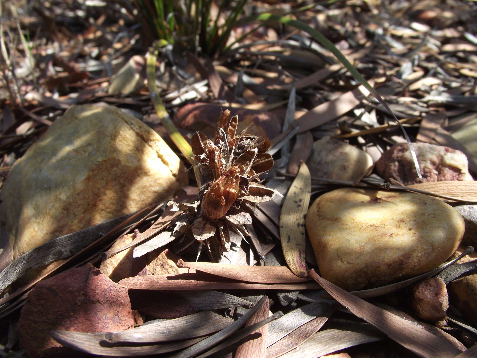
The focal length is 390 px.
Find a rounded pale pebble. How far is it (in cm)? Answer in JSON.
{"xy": [380, 235], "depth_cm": 16.2}
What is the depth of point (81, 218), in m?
0.175
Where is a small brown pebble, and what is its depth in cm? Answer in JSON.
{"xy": [431, 300], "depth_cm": 15.5}
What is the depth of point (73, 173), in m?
0.179
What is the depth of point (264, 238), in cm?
18.5
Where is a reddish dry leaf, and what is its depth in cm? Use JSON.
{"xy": [205, 283], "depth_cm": 16.0}
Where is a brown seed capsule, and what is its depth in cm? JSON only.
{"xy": [221, 195], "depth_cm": 15.3}
